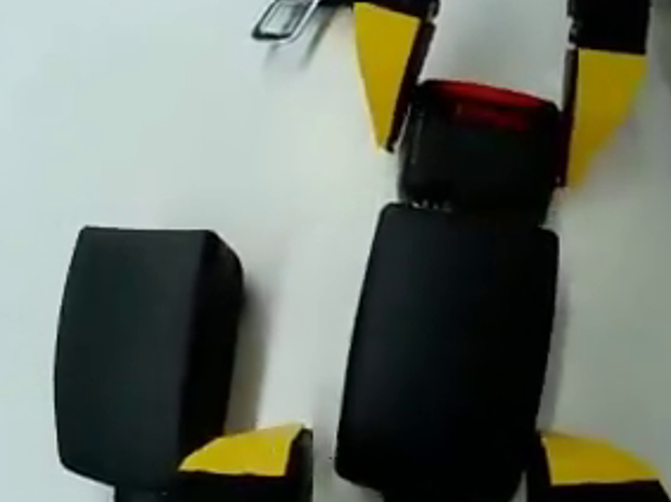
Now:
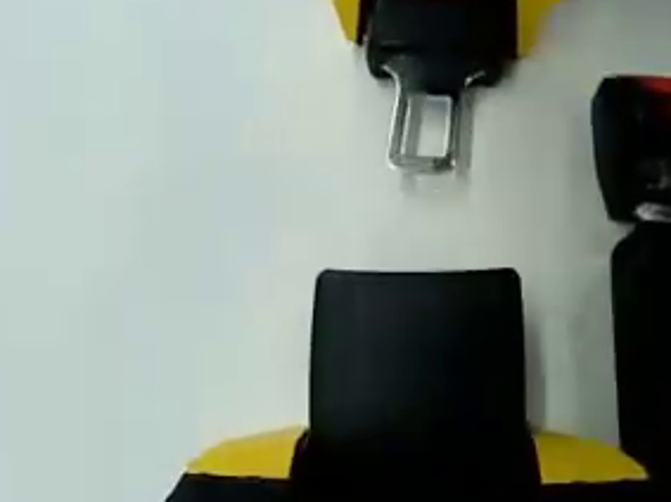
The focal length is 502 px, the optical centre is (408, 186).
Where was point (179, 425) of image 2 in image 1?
[25, 329]
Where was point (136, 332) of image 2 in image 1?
[17, 253]
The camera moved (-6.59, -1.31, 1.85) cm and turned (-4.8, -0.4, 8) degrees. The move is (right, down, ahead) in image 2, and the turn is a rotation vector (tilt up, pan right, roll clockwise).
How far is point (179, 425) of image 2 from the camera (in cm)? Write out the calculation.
Same point in image 1: (25, 329)
Lens distortion: too large to triangulate
Depth ≈ 13.4 cm
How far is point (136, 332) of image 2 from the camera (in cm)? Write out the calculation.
Same point in image 1: (17, 253)
Lens distortion: too large to triangulate
Depth ≈ 14.8 cm
